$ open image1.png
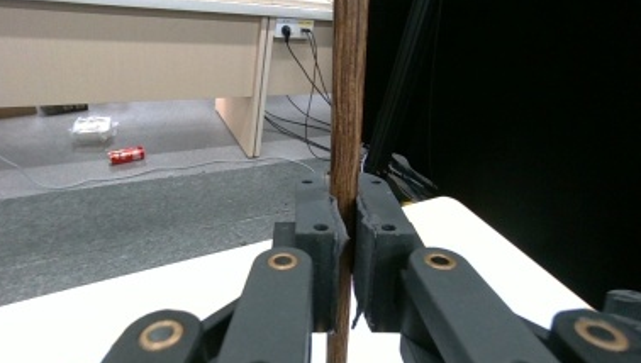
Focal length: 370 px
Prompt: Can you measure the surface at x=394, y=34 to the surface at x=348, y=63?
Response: 1432 mm.

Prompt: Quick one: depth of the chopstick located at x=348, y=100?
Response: 90 mm.

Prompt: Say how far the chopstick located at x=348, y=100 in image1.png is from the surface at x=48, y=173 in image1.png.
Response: 1765 mm.

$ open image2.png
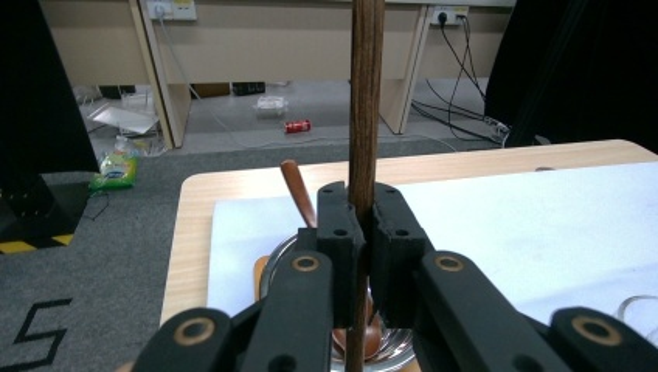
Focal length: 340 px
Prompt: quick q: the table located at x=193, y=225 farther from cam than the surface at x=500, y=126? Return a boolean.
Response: False

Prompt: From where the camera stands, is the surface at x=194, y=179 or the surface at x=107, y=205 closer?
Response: The surface at x=194, y=179.

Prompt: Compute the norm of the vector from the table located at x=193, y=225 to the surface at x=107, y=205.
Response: 1169 mm.

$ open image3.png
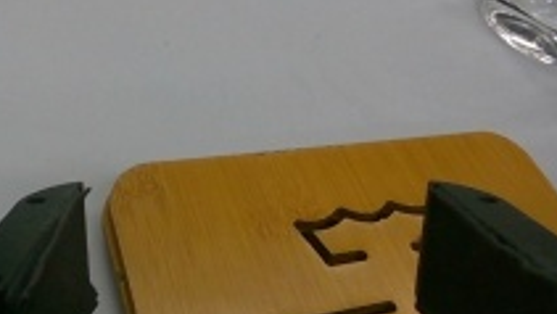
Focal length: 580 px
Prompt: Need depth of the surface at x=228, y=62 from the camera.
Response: 211 mm.

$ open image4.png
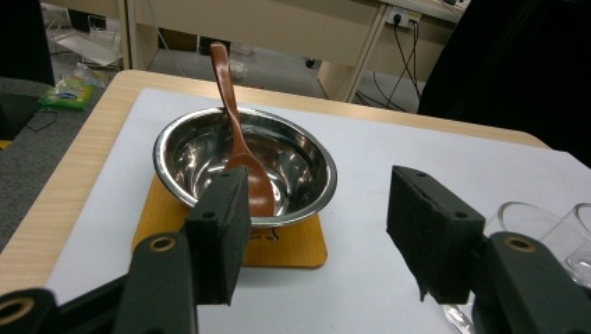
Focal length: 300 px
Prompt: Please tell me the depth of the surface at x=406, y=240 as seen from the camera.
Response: 91 mm.

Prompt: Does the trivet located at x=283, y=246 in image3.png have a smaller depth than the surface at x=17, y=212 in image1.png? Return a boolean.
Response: True

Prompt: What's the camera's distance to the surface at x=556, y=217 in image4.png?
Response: 217 mm.

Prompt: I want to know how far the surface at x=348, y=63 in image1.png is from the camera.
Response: 87 mm.

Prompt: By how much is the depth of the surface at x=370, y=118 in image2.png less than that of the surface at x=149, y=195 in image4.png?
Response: 147 mm.

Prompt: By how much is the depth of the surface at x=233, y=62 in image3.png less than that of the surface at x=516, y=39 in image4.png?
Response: 1045 mm.

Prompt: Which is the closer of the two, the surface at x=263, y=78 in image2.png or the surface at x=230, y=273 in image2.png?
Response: The surface at x=230, y=273 in image2.png.

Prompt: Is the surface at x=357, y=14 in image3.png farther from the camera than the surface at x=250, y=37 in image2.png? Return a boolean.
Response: False

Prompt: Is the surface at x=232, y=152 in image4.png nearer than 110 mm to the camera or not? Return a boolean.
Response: False

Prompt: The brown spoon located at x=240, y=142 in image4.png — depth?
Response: 256 mm.

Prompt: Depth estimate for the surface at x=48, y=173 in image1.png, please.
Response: 1454 mm.

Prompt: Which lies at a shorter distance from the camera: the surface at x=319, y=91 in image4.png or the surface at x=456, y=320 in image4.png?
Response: The surface at x=456, y=320 in image4.png.

